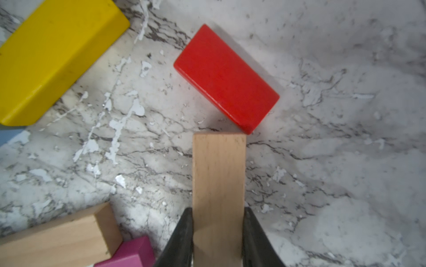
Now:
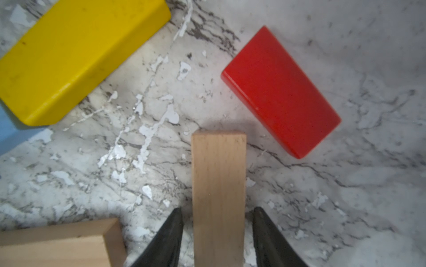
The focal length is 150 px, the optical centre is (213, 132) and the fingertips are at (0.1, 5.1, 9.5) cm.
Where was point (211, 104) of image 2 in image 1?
[172, 96]
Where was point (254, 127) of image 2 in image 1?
[212, 113]
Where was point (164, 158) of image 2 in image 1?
[134, 148]
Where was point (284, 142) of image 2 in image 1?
[234, 120]
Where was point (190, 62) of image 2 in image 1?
[150, 61]
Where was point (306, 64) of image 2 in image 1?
[250, 54]
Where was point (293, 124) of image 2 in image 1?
[238, 103]
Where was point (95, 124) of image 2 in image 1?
[69, 123]
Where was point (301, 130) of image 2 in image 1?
[246, 108]
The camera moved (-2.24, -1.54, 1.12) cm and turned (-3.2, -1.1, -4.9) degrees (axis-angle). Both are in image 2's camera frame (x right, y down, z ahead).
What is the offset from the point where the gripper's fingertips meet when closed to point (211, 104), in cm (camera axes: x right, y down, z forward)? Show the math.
Same point in image 1: (172, 96)
Lens distortion: small
With the camera's turn undone = (172, 96) rotated by (3.2, 1.1, 4.9) degrees = (178, 84)
Disparity in x = 178 - 211 = -33 px
Pixels from centre = 178 - 213 = -35 px
Depth = (focal length * move right - pixels from centre * move ahead) / disparity = (150 * (-2.24) - (-35) * 1.12) / (-33) = (-336 - (-39.2)) / (-33) = -296.8 / (-33) = 9.0 cm
Right of the camera = (x - centre x) * depth / focal length = (211 - 213) * 9.0 / 150 = -0.1 cm
Down from the camera = (y - centre y) * depth / focal length = (104 - 132) * 9.0 / 150 = -1.7 cm
Offset = (right, down, depth) - fingertips = (-0.1, -1.7, 9.0) - (0.1, 5.1, 9.5) = (-0.2, -6.8, -0.5) cm
If I closed now, would that point be between the fingertips? no
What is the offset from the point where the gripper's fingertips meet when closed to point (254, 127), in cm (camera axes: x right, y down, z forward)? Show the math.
Same point in image 1: (212, 113)
Lens distortion: small
With the camera's turn undone = (212, 113) rotated by (3.2, 1.1, 4.9) degrees = (217, 105)
Disparity in x = 217 - 254 = -37 px
Pixels from centre = 217 - 213 = 4 px
Depth = (focal length * move right - pixels from centre * move ahead) / disparity = (150 * (-2.24) - 4 * 1.12) / (-37) = (-336 - 4.48) / (-37) = -340.48 / (-37) = 9.2 cm
Right of the camera = (x - centre x) * depth / focal length = (254 - 213) * 9.2 / 150 = 2.5 cm
Down from the camera = (y - centre y) * depth / focal length = (127 - 132) * 9.2 / 150 = -0.3 cm
Offset = (right, down, depth) - fingertips = (2.5, -0.3, 9.2) - (0.1, 5.1, 9.5) = (2.4, -5.4, -0.3) cm
If I closed now, would that point be between the fingertips? no
